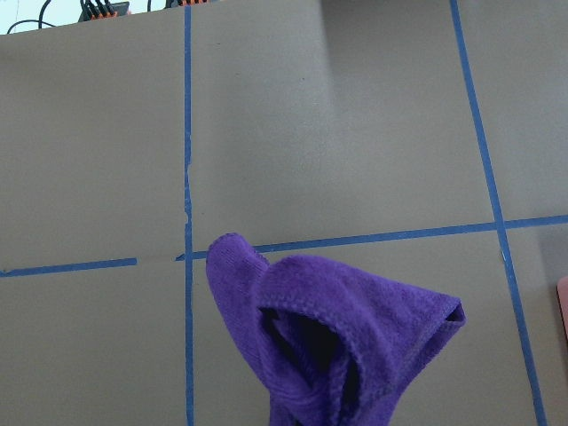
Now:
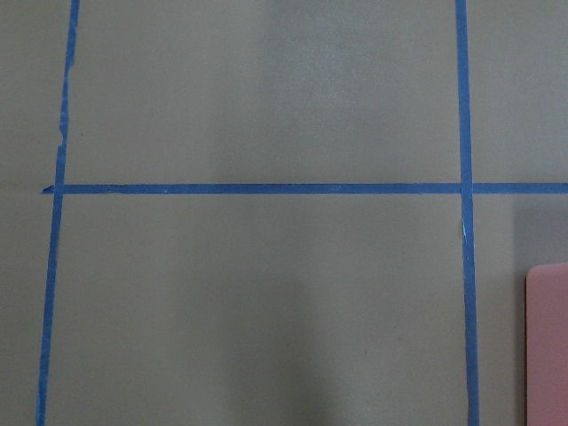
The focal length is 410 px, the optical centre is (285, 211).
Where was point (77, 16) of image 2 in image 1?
[190, 128]
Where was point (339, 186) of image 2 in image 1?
[404, 233]
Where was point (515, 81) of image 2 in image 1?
[521, 145]
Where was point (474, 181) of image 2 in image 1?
[504, 219]
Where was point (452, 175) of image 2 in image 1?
[487, 217]
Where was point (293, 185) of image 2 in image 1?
[369, 235]
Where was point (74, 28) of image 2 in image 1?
[189, 137]
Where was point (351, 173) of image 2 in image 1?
[412, 222]
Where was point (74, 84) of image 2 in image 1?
[194, 177]
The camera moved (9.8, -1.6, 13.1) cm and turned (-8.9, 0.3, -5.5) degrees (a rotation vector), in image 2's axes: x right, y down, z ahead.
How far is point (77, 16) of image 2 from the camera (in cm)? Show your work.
Match in image 1: (190, 128)
Lens distortion: small
With the camera's turn undone = (190, 128) rotated by (8.9, -0.3, 5.5) degrees = (195, 49)
Shift in x = 195 - 77 = 118 px
Pixels from centre = 195 - 285 = -90 px
Depth = (focal length × move right - pixels from centre × move ahead) / shift = (410 × 9.8 - (-90) × 13.1) / 118 = (4018 - (-1179)) / 118 = 5197 / 118 = 44.0 cm
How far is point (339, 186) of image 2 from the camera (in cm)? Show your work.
Match in image 1: (404, 233)
Lens distortion: small
With the camera's turn undone = (404, 233) rotated by (8.9, -0.3, 5.5) degrees = (402, 181)
Shift in x = 402 - 339 = 63 px
Pixels from centre = 402 - 285 = 117 px
Depth = (focal length × move right - pixels from centre × move ahead) / shift = (410 × 9.8 - 117 × 13.1) / 63 = (4018 - 1532.7) / 63 = 2485.3 / 63 = 39.4 cm
